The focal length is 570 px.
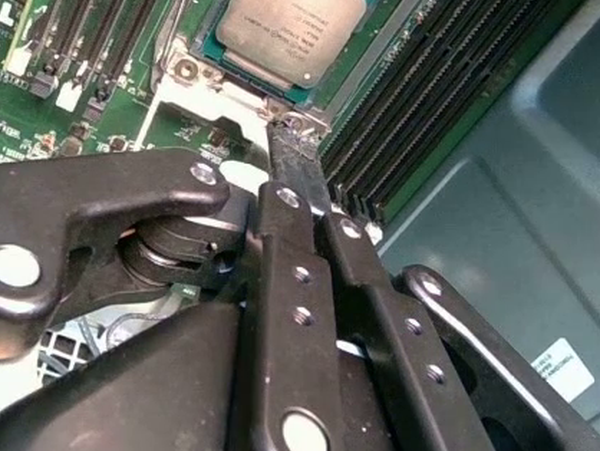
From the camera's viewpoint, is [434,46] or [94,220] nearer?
[94,220]

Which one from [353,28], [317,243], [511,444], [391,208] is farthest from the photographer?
[391,208]

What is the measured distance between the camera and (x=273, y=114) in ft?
0.73

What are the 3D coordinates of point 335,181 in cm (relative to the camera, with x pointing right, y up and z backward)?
(1.4, 1.9, -24.4)

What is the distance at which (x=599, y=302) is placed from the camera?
0.17m

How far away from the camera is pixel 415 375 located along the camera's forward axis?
0.281 feet

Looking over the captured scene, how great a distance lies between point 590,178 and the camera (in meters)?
0.19

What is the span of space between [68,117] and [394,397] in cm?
18.2

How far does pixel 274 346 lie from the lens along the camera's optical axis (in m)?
0.07

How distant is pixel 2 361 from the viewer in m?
0.07

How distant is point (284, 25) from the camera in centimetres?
19.7

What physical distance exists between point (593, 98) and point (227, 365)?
0.582ft

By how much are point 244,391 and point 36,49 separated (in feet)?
0.56

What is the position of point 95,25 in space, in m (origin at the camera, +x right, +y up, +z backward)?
(-0.073, 0.072, -0.193)

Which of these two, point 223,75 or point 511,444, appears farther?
point 223,75

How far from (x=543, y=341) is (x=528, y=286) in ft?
0.06

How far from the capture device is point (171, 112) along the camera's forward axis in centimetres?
22.1

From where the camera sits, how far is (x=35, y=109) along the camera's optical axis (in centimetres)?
21.4

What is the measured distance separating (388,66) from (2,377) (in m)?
0.19

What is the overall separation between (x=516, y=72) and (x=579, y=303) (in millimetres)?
100

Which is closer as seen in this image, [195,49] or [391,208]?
[195,49]

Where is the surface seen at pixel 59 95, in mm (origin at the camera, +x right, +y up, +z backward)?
(-86, 46, -193)

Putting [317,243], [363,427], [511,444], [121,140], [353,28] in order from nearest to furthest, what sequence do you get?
[363,427]
[511,444]
[317,243]
[353,28]
[121,140]
